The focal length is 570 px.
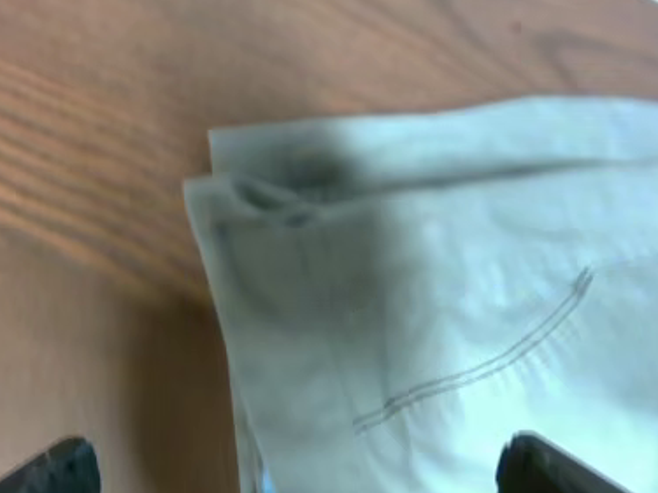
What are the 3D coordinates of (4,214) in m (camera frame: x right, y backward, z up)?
(-0.137, -0.232, 0.013)

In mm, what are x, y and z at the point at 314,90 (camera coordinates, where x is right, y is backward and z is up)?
(-8, -306, 83)

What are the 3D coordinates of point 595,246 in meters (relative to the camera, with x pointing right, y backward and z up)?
(0.150, -0.329, 0.000)

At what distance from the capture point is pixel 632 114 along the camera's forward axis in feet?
1.246

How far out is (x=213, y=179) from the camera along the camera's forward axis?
10.58 inches

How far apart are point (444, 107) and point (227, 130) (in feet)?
0.420

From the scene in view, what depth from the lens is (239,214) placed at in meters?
0.266

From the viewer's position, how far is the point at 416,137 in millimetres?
317

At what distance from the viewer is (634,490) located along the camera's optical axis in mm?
281

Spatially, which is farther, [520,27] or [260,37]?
[520,27]

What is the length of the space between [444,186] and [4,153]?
0.704 ft

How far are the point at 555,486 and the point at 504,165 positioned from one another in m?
0.271

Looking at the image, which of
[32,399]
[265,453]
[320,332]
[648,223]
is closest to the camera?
[32,399]

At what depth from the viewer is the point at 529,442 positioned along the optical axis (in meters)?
0.090

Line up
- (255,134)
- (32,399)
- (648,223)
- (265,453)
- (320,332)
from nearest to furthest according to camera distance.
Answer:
(32,399)
(265,453)
(320,332)
(255,134)
(648,223)

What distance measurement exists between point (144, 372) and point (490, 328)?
16.7cm

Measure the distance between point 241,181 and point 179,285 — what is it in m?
0.060

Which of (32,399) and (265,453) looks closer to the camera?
(32,399)

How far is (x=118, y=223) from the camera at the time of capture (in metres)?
0.246

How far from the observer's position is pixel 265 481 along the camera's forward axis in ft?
0.751

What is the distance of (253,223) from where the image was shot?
0.267 meters

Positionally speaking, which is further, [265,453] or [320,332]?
[320,332]

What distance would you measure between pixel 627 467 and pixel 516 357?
0.077 m
